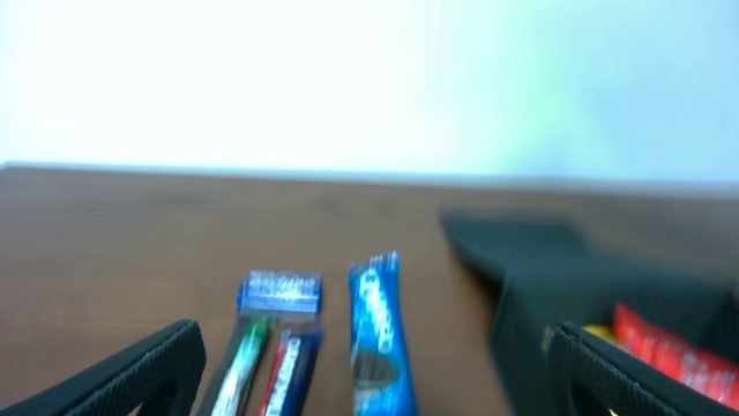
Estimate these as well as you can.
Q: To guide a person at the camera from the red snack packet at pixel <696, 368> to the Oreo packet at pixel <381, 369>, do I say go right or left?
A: left
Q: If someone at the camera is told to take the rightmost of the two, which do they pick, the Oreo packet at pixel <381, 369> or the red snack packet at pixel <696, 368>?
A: the red snack packet
